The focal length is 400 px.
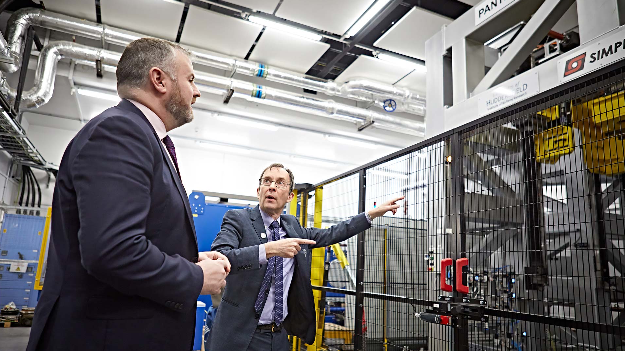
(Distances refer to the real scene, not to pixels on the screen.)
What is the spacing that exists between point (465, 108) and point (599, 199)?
1.33 meters

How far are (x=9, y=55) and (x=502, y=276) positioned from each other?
6439 millimetres

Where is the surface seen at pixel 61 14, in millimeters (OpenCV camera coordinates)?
(-4439, -2860, 7038)

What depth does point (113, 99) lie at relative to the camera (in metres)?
8.98

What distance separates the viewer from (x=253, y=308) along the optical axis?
8.51 ft

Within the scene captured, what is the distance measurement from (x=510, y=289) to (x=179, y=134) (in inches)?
438

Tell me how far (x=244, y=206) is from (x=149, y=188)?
6.18 metres

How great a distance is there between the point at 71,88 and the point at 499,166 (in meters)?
8.89

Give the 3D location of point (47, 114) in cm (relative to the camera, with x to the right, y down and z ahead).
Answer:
(-690, -158, 1033)

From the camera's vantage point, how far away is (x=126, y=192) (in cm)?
108

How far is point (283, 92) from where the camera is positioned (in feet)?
27.5

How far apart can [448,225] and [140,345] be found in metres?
1.99

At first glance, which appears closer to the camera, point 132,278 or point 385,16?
point 132,278

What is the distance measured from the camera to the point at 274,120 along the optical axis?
987 centimetres

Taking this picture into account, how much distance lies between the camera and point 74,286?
112 cm

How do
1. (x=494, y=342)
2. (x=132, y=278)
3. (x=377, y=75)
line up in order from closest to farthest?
(x=132, y=278), (x=494, y=342), (x=377, y=75)

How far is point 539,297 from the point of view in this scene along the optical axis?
9.71 ft

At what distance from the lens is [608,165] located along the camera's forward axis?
5.67 feet

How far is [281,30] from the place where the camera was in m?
7.07

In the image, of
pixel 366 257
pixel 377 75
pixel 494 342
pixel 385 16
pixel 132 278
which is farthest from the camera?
pixel 377 75

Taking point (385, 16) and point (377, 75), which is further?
point (377, 75)

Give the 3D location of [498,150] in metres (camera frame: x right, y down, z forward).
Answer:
(1.10, -0.14, 2.35)

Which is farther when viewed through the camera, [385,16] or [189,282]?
[385,16]
